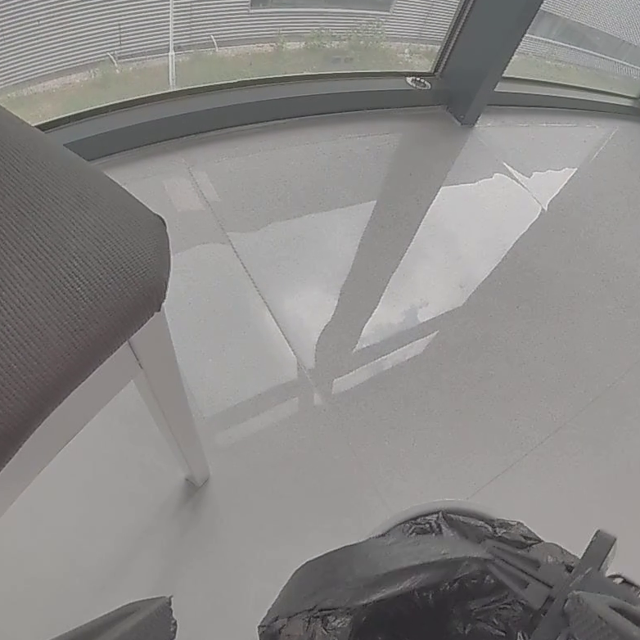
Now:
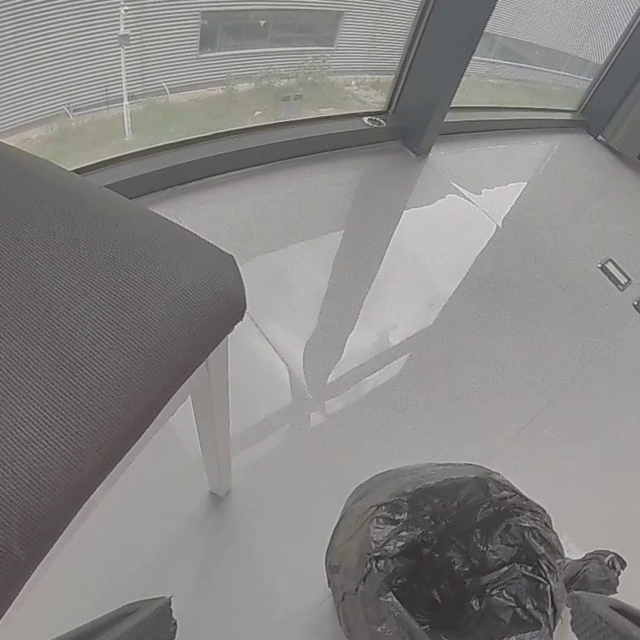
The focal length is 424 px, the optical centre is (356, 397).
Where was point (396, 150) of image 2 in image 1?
[440, 116]
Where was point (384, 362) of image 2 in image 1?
[400, 347]
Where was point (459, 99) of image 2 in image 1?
[512, 72]
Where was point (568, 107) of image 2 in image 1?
[628, 94]
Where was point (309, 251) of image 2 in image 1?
[339, 219]
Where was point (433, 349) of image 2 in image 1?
[457, 338]
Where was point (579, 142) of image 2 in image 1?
[637, 132]
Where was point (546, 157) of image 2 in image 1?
[601, 143]
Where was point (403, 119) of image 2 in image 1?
[449, 83]
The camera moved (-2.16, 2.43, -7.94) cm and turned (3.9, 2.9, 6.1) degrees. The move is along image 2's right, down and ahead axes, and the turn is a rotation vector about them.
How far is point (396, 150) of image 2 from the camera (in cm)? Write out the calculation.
Same point in image 1: (440, 116)
Lens distortion: too large to triangulate
Estimated depth ≈ 119.9 cm
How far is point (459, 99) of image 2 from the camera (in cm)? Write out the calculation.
Same point in image 1: (512, 72)
Lens distortion: too large to triangulate
Estimated depth ≈ 131.4 cm
